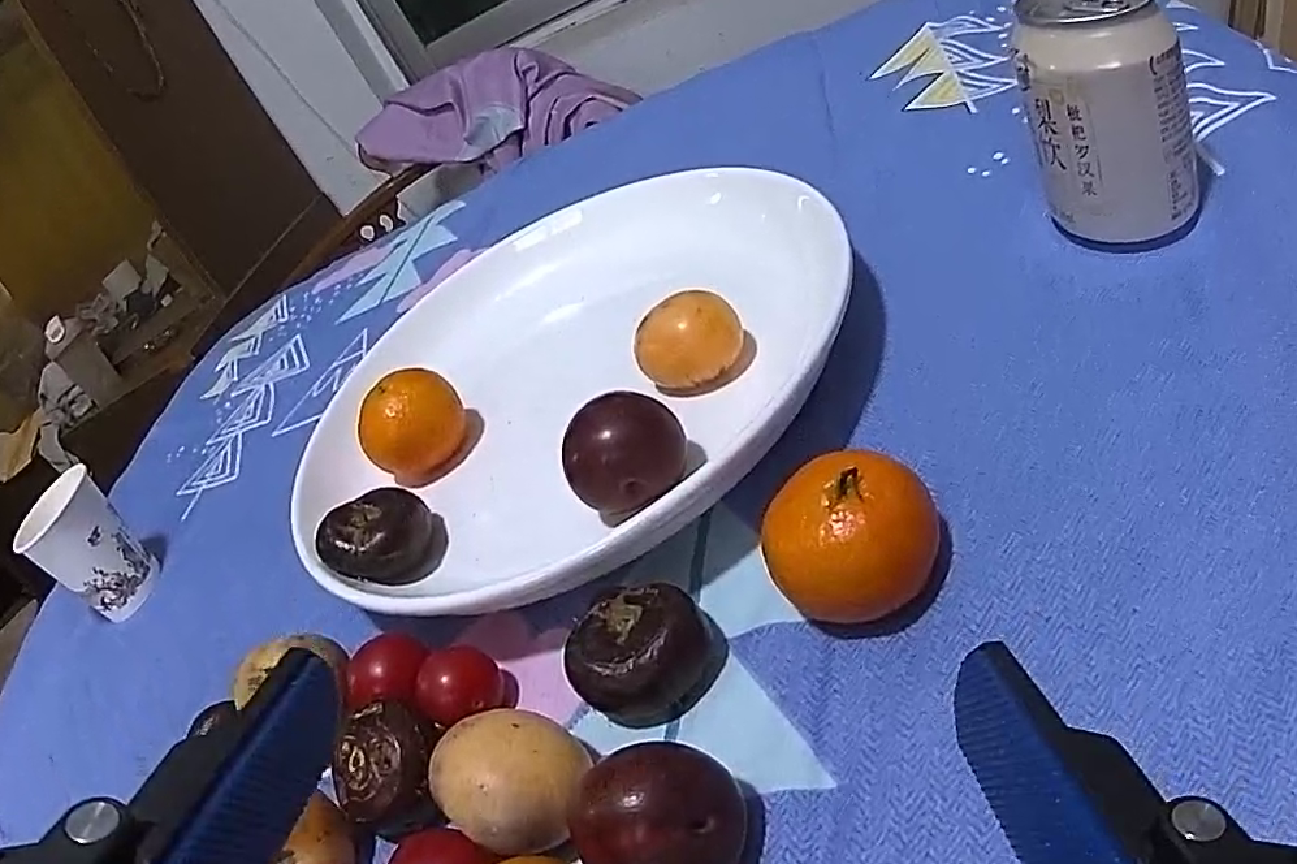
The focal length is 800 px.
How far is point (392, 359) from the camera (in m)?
0.396
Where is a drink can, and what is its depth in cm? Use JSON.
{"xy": [1097, 46], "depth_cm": 20.8}
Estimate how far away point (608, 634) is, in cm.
21.4
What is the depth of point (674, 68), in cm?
131.7
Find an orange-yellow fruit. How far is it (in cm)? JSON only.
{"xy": [851, 540], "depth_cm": 18.5}
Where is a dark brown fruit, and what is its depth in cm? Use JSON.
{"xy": [627, 452], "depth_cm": 24.3}
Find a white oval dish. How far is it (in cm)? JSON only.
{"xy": [532, 328], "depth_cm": 39.4}
